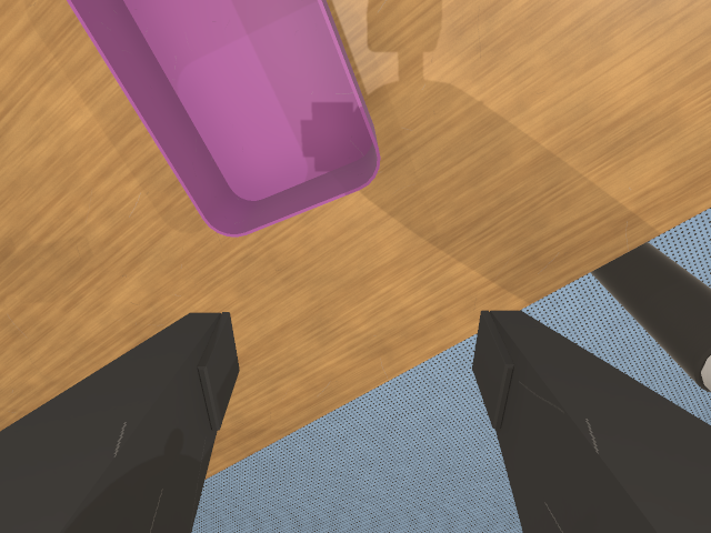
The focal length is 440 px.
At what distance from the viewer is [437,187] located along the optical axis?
40.8cm

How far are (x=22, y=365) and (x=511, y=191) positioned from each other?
0.564 metres

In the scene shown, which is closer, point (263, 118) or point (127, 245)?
point (263, 118)

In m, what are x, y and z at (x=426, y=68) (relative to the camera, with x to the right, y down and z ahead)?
(0.057, -0.161, 0.360)

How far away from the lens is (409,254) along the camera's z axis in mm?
441

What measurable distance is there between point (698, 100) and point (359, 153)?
288 millimetres

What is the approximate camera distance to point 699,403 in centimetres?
160.9

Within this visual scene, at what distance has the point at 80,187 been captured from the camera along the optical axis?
0.407m

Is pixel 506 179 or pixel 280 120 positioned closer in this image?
pixel 280 120

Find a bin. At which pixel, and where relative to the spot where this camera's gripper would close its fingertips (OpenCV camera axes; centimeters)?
(241,101), offset (-9.5, -15.3, 27.5)

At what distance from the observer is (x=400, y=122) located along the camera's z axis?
1.248 feet

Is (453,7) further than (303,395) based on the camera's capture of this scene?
No

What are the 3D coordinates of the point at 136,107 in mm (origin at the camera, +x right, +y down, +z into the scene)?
(-148, -108, 300)

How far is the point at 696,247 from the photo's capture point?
4.285 feet

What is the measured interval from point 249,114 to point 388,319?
246mm

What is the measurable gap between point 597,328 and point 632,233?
3.813 ft

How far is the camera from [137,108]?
0.984ft

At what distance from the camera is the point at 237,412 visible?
544mm
